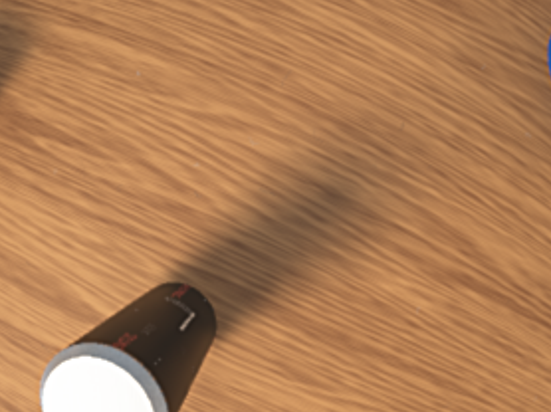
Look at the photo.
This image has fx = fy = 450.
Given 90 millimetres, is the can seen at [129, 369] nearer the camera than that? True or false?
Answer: false
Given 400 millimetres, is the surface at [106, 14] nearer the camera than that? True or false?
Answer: true
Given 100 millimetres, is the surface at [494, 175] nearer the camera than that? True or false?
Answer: false
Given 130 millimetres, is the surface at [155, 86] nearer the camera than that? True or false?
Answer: false
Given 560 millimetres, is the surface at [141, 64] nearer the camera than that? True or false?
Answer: true
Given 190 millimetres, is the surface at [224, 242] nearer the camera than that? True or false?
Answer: false
